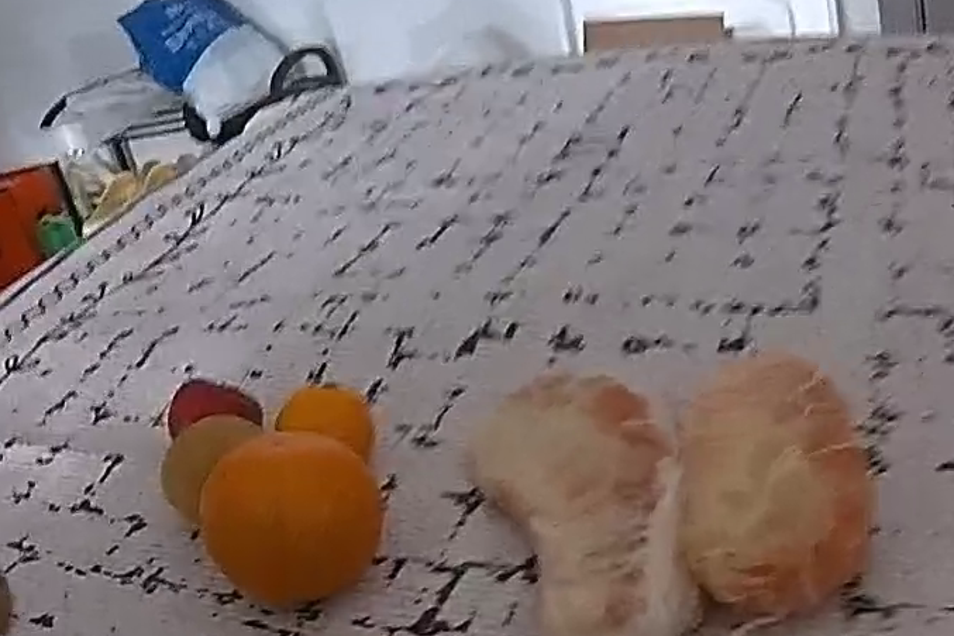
Query: The small orange fruit at (290, 506) less wide than 2 cm?
Result: No.
Query: Need depth of the small orange fruit at (290, 506) from the camera. [cm] Digits only.
Result: 20.9
